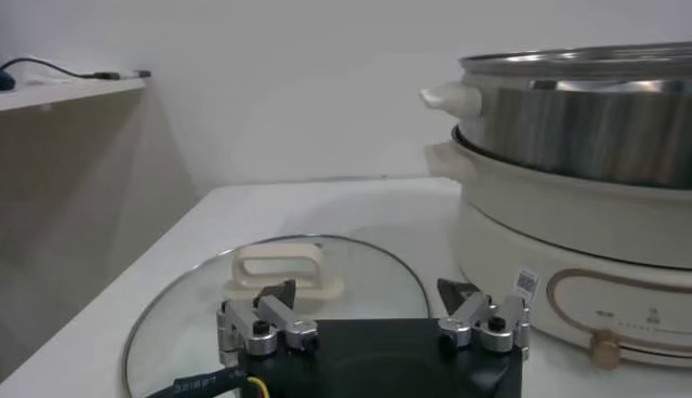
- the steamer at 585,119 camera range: 22.1cm
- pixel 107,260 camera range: 78.2cm
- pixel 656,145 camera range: 20.4cm
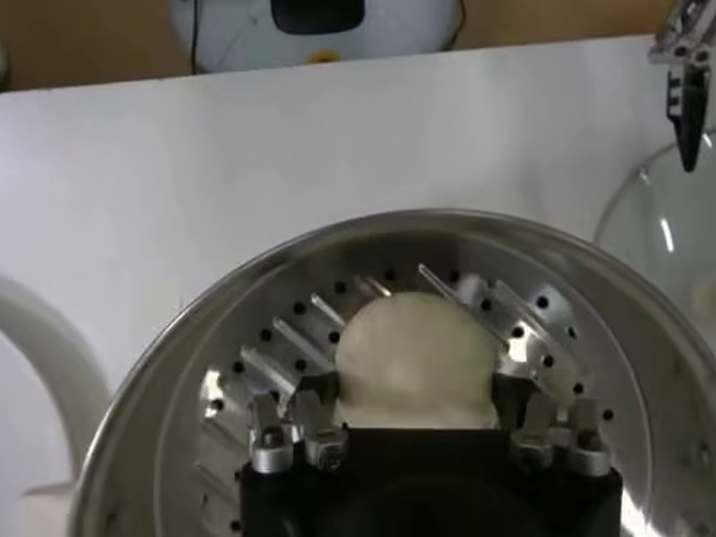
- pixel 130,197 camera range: 39.9cm
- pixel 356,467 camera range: 14.4cm
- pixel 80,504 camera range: 18.5cm
